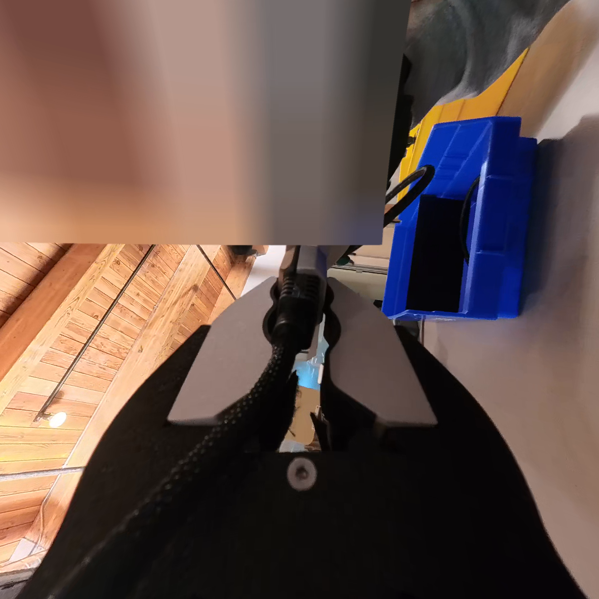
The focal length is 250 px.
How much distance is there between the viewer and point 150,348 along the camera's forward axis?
10.070 feet

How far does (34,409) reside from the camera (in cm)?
219.5

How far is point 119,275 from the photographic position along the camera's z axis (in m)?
2.779

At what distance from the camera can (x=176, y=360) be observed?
7.9 cm

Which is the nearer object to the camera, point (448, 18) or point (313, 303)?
point (313, 303)

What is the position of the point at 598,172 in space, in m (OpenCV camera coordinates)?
(0.217, -0.092, 0.182)

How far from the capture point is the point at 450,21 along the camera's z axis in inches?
7.39

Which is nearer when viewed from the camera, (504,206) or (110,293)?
(504,206)

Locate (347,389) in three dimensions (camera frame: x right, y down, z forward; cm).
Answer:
(1.3, 2.5, 7.1)

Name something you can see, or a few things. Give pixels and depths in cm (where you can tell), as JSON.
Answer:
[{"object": "blue bin", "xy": [479, 226], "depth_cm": 24.4}, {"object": "braided black cable", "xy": [246, 401]}, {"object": "ribbed black plug", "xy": [296, 291], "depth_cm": 9.0}]

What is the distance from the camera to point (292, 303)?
0.284 feet

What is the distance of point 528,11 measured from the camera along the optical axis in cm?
18.2

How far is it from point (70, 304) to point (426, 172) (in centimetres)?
266.3

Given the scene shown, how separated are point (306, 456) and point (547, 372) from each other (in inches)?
9.66

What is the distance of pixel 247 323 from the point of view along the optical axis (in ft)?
0.310

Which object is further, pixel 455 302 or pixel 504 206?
pixel 455 302

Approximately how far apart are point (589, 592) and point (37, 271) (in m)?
3.056

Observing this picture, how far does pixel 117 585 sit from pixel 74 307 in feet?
8.875
